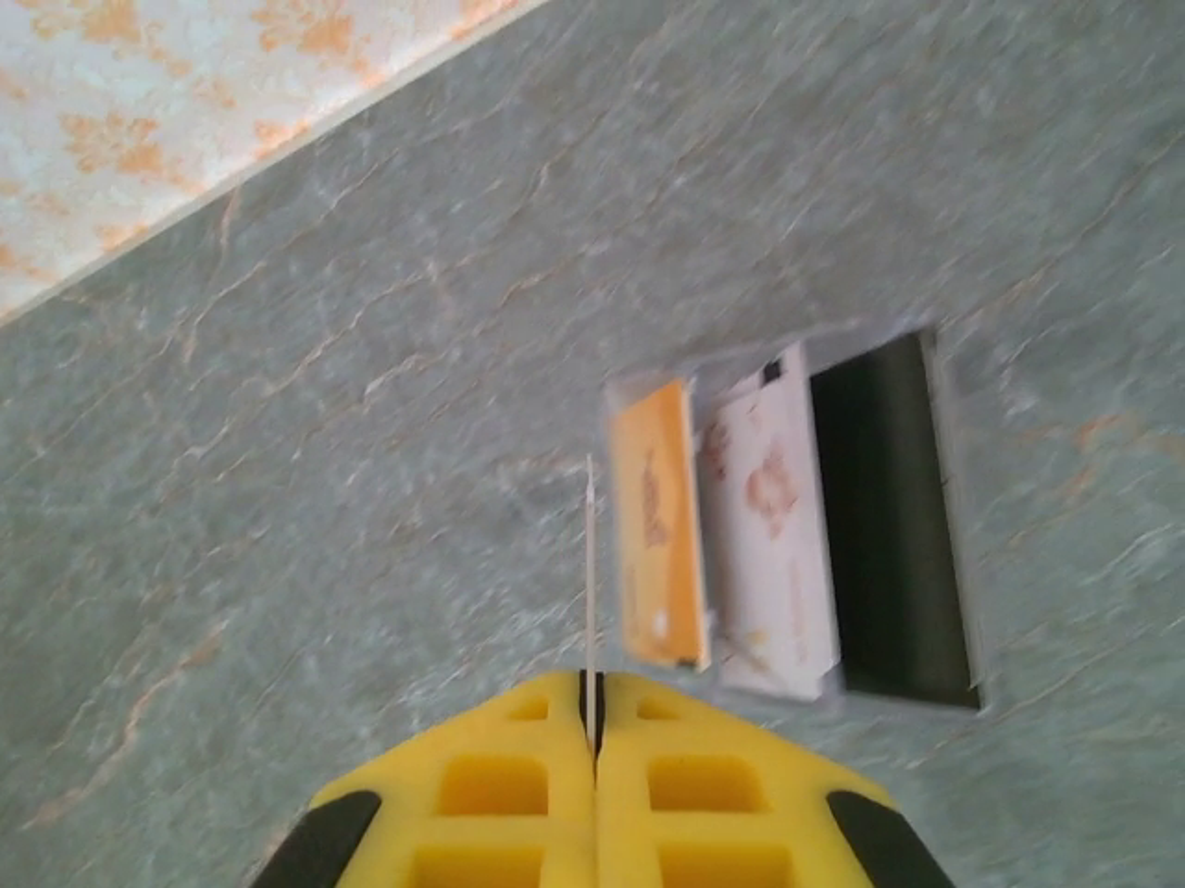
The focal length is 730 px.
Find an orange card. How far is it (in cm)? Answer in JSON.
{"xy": [663, 611], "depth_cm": 23.0}
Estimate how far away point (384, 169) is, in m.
0.360
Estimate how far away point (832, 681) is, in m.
0.184
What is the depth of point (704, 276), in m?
0.279
